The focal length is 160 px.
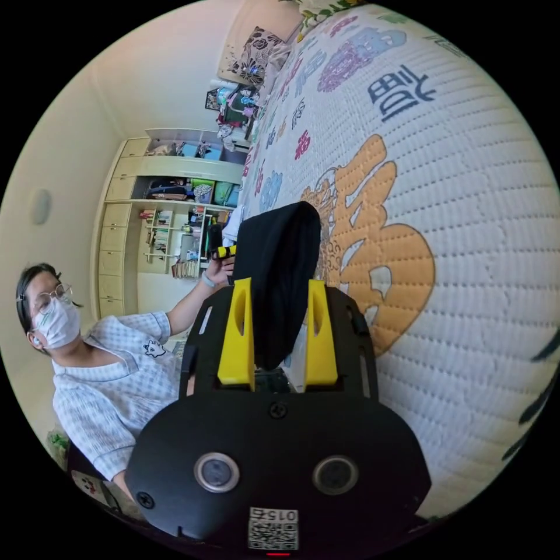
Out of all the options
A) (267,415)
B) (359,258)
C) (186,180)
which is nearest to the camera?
(267,415)

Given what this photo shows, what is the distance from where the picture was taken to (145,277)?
8.255 ft

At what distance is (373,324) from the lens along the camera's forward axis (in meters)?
0.092

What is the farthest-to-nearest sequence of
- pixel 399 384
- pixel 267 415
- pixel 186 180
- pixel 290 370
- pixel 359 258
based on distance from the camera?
pixel 186 180 → pixel 290 370 → pixel 359 258 → pixel 399 384 → pixel 267 415

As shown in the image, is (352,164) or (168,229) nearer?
(352,164)

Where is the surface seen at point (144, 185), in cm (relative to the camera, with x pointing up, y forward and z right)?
(170.3, 195.3, -231.2)

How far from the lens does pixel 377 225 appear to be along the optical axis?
93 mm

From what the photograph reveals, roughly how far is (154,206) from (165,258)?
3.184ft

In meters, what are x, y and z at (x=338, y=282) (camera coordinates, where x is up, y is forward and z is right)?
(0.001, 0.130, 0.050)

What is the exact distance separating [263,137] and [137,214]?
3.129 m

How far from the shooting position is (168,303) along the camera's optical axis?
2.763m

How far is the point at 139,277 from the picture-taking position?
8.088ft

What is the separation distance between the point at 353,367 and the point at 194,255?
2.984 m

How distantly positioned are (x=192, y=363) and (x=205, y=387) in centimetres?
1.5

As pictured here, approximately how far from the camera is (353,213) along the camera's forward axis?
0.113 m

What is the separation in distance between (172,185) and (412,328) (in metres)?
3.231

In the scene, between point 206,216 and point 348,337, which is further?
point 206,216

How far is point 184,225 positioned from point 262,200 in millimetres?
2955

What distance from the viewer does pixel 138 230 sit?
229.3cm

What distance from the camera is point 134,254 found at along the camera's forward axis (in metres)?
2.282

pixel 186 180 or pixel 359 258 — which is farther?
pixel 186 180

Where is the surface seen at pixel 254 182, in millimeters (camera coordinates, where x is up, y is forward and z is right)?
(384, 545, -89)

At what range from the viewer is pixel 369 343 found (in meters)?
0.071
